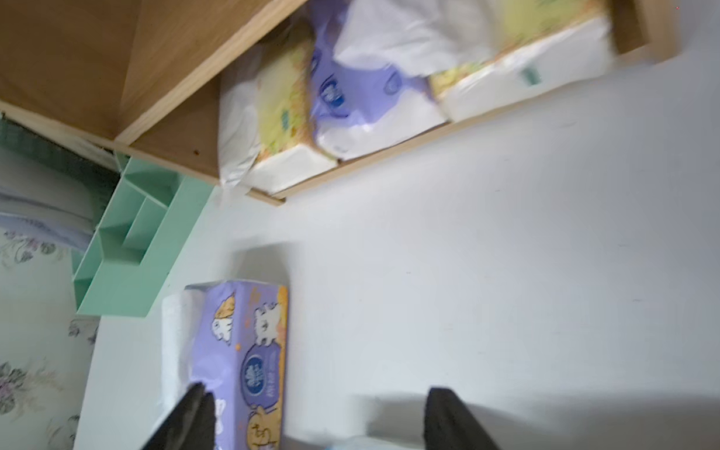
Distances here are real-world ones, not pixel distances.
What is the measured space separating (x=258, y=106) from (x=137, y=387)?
1.300 feet

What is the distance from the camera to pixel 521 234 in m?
0.255

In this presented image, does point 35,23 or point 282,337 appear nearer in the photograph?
point 35,23

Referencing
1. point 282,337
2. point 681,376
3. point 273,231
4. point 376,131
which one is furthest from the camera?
point 273,231

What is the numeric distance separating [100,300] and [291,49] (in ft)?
1.291

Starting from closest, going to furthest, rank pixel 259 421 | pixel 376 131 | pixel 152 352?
1. pixel 376 131
2. pixel 259 421
3. pixel 152 352

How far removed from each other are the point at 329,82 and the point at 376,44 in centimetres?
5.9

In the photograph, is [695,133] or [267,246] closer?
[695,133]

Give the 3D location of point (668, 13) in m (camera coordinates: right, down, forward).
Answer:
(0.143, -0.094, 0.197)

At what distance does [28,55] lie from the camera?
0.772ft

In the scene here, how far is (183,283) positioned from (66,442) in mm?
415

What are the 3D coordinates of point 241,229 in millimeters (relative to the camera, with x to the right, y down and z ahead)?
(-133, 4, 426)

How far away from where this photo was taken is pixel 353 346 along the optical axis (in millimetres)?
312

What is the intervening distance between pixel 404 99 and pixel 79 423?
676 mm

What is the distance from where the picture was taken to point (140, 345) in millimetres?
517

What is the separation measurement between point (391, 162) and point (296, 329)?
0.520ft

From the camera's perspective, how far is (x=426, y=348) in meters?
0.277

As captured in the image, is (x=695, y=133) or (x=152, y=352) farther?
(x=152, y=352)

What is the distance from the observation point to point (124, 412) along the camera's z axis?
1.660ft

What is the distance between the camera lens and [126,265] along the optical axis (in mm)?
474

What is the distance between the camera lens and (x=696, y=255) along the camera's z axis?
0.687ft

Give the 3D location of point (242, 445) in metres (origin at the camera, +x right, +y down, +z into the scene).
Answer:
(-0.091, 0.154, 0.304)

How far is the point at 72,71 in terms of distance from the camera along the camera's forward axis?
0.255 meters
